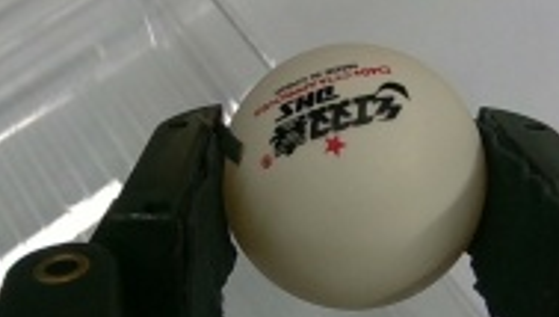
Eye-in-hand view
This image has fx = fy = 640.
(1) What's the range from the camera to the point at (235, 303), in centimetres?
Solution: ~24.4 centimetres
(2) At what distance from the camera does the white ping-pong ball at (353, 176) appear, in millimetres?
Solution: ~75 millimetres
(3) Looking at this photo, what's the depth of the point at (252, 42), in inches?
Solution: ~10.6 inches
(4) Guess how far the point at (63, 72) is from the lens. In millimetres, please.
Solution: ~272 millimetres
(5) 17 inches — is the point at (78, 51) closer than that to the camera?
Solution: yes
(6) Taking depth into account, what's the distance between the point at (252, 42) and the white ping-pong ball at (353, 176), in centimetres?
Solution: ~20.1 centimetres
